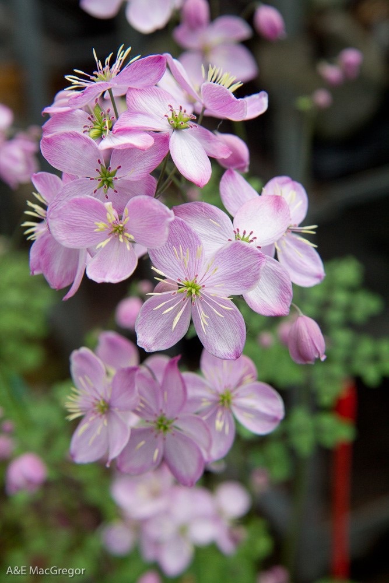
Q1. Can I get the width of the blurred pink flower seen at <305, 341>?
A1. 0.3 inches

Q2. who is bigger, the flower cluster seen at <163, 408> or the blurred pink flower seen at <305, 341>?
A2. The flower cluster is physically larger.

